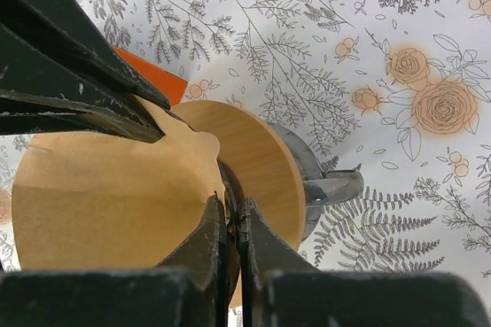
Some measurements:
Sighting down the gripper, is the wooden disc @ <261, 162> within 2.9 cm of that line? Answer: Yes.
Would a move to the left bring the gripper in line with the cloth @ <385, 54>? Answer: No.
Tell me whether the jaws would still fall short of the cloth once pushed 9 cm along their axis. Answer: Yes.
How far off is the wooden disc @ <261, 162> from whoever took this picture, in centimetres? Answer: 17.4 cm.
